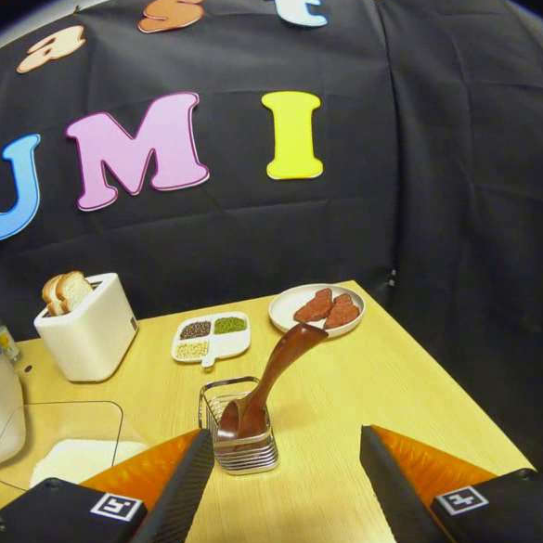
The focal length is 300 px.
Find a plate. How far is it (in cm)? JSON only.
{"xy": [226, 342], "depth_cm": 55.4}
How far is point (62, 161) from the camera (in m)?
0.53
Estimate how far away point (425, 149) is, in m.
0.66
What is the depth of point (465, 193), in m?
0.61
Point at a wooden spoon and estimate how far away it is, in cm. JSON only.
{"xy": [241, 419], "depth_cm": 28.6}
